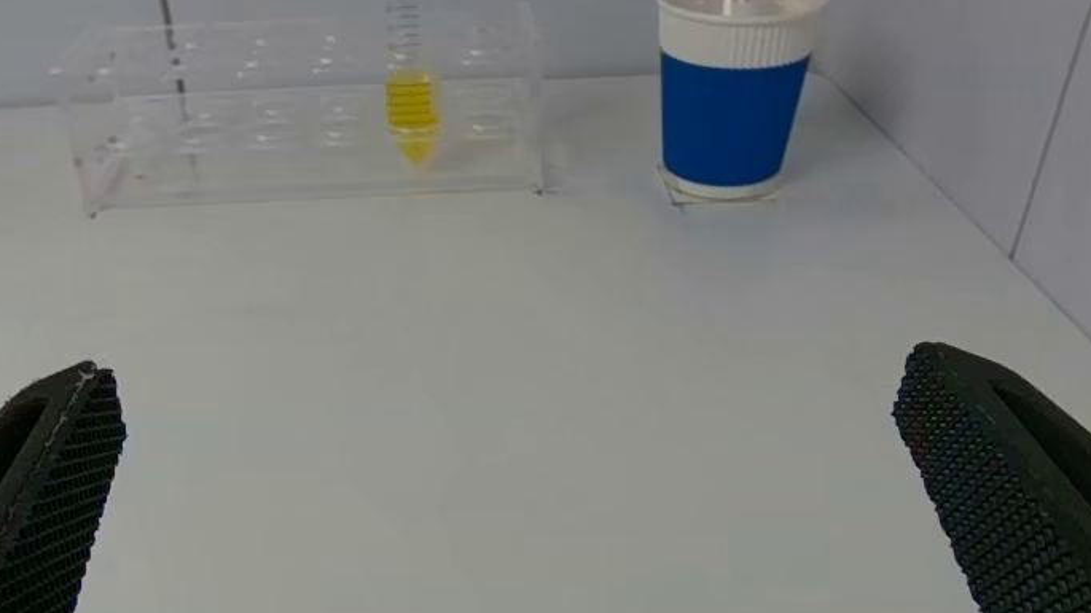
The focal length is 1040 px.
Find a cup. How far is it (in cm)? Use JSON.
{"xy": [736, 31], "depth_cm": 45.3}
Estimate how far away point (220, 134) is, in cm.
53.6
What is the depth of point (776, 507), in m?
0.331
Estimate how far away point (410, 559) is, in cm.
31.9
